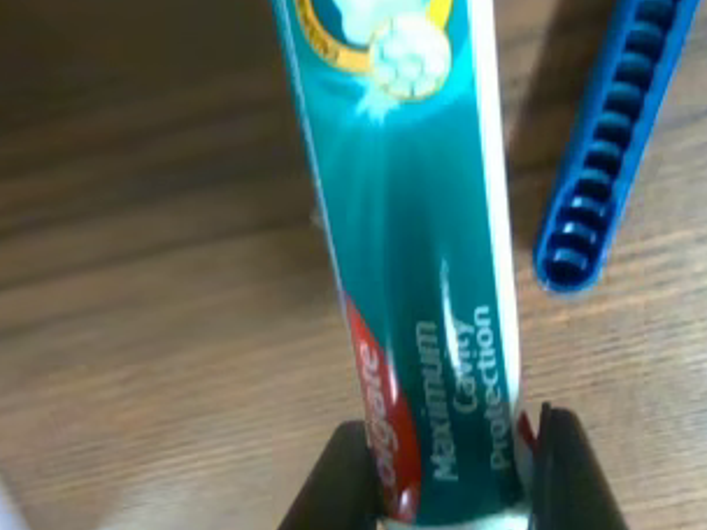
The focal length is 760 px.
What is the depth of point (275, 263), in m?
0.14
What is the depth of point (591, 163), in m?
0.12
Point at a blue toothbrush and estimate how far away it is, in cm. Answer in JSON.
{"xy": [645, 22], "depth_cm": 11.4}
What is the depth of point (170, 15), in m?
0.13
